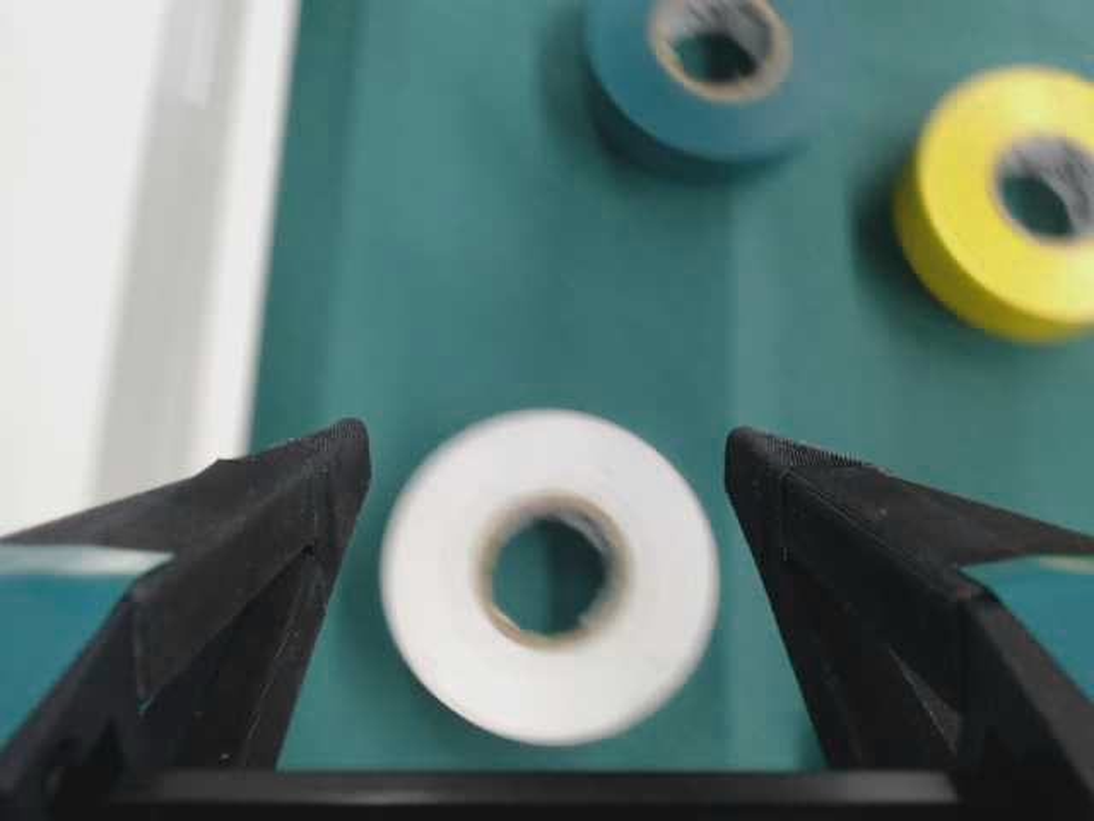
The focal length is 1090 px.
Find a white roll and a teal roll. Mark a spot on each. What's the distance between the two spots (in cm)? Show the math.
White roll: at (578, 685), depth ≈ 24.2 cm
Teal roll: at (686, 115), depth ≈ 28.7 cm
Difference across the image ≈ 14.2 cm
Depth difference = 28.7 - 24.2 = 4.5 cm
Straight-line distance = √(difference across the image² + depth difference²) = √(14.2² + 4.5²) = 14.9 cm
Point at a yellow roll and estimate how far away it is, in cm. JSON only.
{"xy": [1019, 283], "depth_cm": 28.1}
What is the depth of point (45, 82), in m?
0.283
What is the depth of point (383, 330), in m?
0.278
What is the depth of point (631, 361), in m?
0.284
